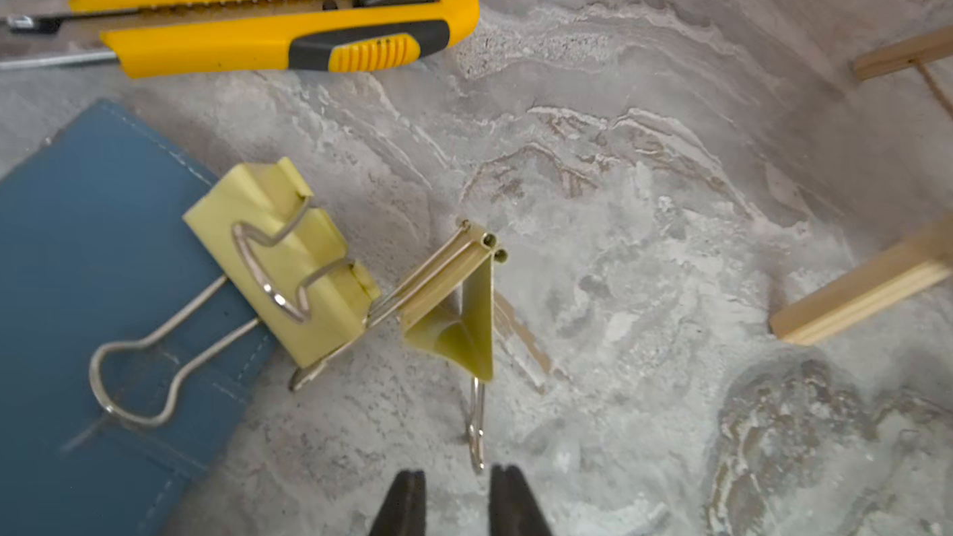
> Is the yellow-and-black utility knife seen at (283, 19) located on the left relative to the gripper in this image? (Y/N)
Y
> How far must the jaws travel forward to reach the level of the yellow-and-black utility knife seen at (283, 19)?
3.9 inches
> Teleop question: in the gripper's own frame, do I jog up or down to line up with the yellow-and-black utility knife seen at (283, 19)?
up
